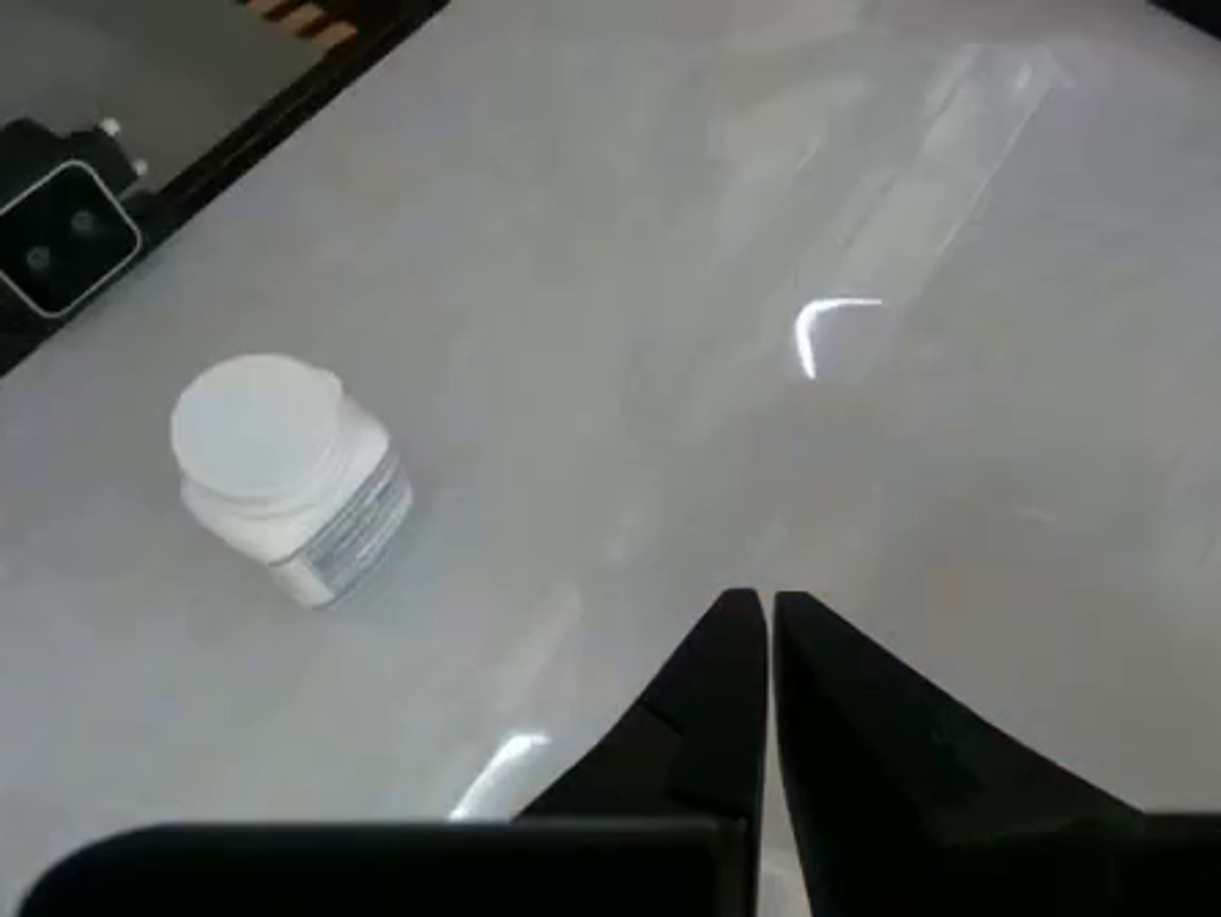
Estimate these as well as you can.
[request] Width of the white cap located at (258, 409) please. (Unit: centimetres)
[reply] 3.6 cm.
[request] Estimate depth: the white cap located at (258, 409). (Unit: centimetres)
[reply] 21.3 cm.
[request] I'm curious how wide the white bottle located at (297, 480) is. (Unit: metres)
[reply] 0.047 m.
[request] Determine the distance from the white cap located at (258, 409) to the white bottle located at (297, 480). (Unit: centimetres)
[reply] 2.0 cm.
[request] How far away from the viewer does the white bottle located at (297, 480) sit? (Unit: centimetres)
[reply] 21.1 cm.
